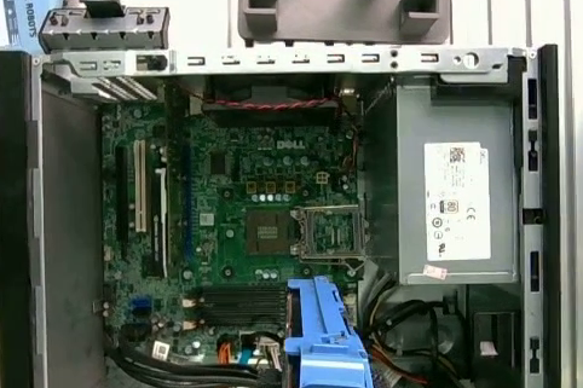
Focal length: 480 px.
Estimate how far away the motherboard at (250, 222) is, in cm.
45.4
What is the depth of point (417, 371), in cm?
45.3
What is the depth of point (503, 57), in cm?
30.3
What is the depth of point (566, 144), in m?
0.474
